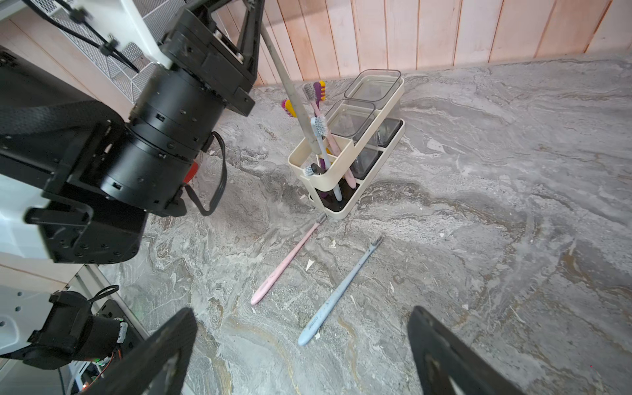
**Question:** Looking at the gripper, is the toothbrush near (326,309) off to its left or its right?
**Answer:** Right

**Question:** Tell me the distance from the viewpoint to the toothbrush near (326,309).
**Answer:** Around 31.1 cm

